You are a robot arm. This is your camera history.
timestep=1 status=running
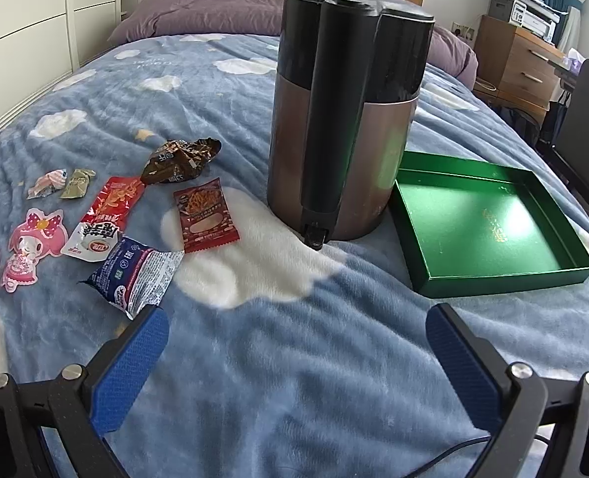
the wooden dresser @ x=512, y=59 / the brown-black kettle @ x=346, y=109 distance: 1804 mm
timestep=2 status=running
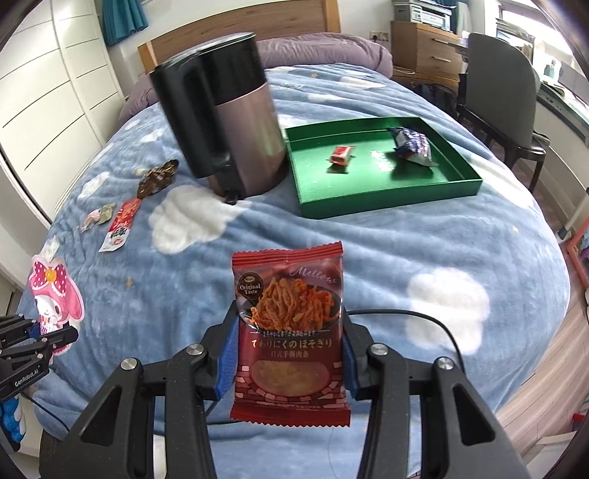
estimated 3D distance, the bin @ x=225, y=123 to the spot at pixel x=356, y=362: 280 mm
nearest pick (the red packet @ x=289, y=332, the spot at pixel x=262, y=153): The red packet @ x=289, y=332
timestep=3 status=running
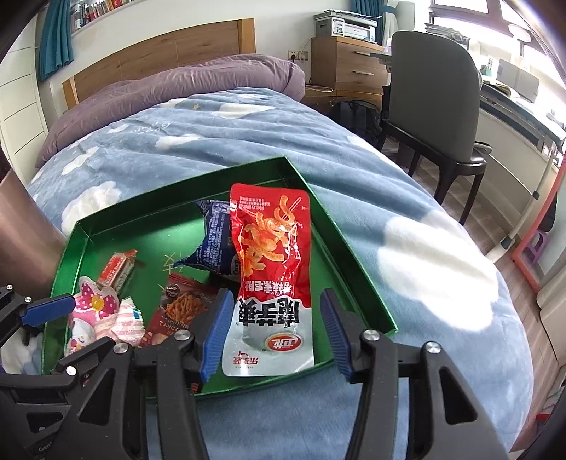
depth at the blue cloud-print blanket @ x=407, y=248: 181 mm
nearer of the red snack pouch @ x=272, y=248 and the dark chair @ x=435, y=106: The red snack pouch
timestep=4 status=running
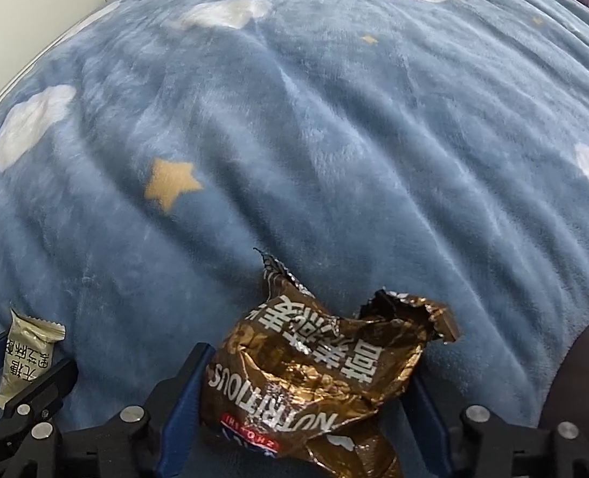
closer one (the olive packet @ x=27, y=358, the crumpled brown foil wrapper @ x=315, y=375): The crumpled brown foil wrapper
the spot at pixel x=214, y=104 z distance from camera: 195 mm
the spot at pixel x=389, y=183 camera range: 151 mm
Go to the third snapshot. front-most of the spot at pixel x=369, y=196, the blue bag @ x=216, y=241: The blue bag @ x=216, y=241
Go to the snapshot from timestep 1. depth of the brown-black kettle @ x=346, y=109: 158 mm
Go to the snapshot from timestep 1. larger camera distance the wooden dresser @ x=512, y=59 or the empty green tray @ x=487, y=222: The wooden dresser
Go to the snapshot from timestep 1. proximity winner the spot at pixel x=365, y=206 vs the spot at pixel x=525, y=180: The spot at pixel x=365, y=206
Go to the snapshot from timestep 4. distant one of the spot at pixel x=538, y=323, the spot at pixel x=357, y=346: The spot at pixel x=538, y=323
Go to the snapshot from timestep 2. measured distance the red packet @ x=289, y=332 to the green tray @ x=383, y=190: 236 mm
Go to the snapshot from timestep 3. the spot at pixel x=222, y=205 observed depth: 172 mm
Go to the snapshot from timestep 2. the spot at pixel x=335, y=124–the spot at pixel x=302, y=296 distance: 405 mm
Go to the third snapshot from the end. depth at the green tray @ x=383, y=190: 273 mm
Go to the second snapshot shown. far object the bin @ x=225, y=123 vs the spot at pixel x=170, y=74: The bin @ x=225, y=123
